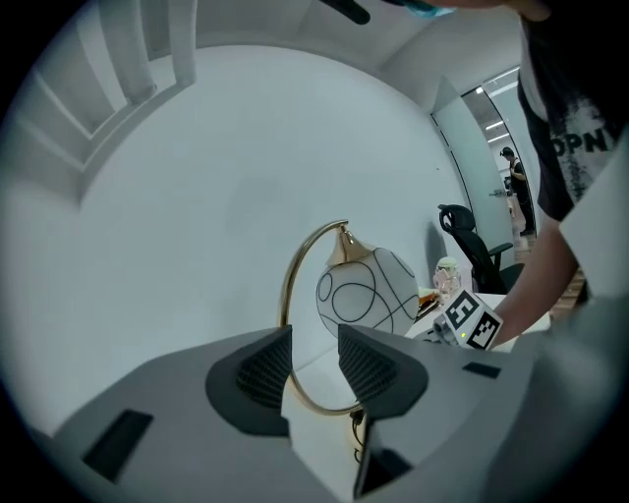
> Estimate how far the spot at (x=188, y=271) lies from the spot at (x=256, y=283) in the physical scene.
19.5 cm
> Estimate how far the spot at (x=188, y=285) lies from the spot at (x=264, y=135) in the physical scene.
54.2 cm
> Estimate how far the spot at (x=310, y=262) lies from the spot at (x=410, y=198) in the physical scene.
72.1 cm
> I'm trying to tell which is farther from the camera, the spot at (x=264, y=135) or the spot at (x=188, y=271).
the spot at (x=264, y=135)
